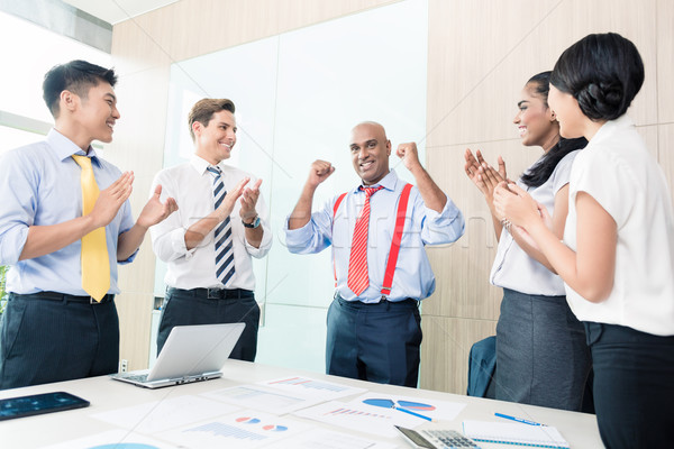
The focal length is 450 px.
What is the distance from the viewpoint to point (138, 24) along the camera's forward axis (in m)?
2.13

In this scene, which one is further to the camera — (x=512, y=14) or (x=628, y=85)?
(x=512, y=14)

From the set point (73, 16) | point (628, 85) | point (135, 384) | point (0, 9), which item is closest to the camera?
point (628, 85)

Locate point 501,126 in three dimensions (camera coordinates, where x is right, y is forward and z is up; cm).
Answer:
(58, 159, 35)

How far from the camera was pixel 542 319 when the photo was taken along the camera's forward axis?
1218 millimetres

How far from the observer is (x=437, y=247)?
1749mm

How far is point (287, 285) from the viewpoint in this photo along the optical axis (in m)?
1.94

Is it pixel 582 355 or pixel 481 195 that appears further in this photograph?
pixel 481 195

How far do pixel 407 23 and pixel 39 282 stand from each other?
152 cm

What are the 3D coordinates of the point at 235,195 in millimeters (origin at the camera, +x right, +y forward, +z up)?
(-387, 1704, 109)

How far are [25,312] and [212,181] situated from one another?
833 mm

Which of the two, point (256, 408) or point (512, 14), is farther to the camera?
point (512, 14)

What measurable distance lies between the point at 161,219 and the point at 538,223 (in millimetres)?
1180

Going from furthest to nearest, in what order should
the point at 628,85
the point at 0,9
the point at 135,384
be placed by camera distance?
the point at 0,9
the point at 135,384
the point at 628,85

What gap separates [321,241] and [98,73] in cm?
100

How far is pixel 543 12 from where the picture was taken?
1.51 metres

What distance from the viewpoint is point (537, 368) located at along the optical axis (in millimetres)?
1229

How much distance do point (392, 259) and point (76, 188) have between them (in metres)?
1.09

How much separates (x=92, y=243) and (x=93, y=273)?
0.10 m

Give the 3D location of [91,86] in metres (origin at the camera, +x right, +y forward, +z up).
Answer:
(-0.82, 1.49, 0.46)

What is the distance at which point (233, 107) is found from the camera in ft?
6.57

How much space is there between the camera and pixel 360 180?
1825mm

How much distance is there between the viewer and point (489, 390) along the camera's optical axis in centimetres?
145
